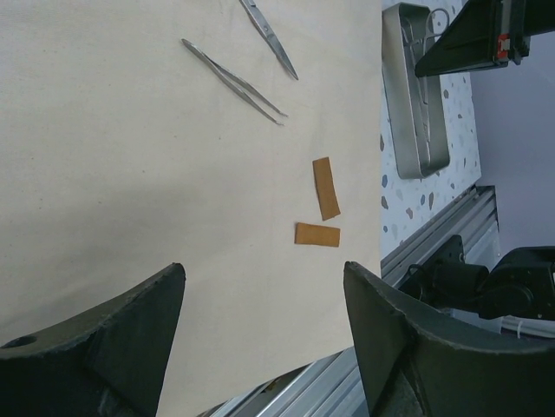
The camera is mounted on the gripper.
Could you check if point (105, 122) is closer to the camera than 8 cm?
Nope.

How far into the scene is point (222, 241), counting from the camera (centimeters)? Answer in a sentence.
The distance between the camera and point (222, 241) comes out to 24.8 cm.

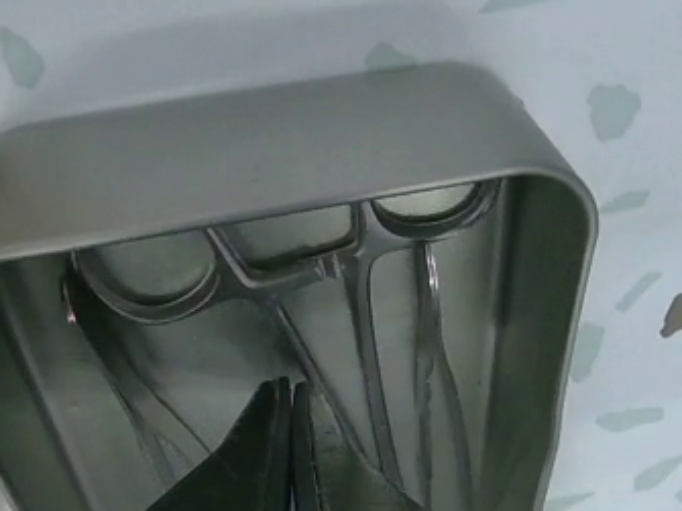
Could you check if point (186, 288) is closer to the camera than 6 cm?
Nope.

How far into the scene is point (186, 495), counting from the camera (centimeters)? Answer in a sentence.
The distance between the camera and point (186, 495) comes out to 8.9 cm.

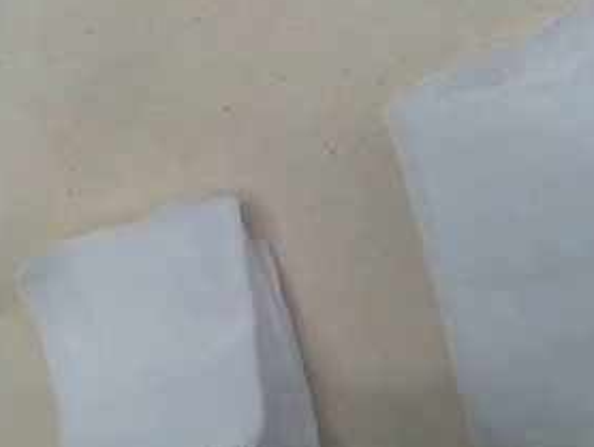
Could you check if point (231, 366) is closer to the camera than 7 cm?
Nope.

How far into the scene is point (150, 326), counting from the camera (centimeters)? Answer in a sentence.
The distance between the camera and point (150, 326) comes out to 16.8 cm.

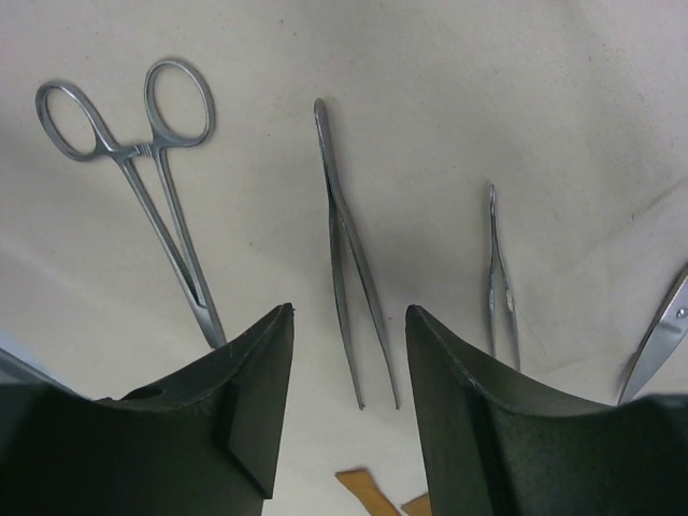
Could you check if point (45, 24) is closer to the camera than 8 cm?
Nope.

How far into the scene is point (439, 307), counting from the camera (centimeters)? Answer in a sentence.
The distance between the camera and point (439, 307) comes out to 16.3 cm.

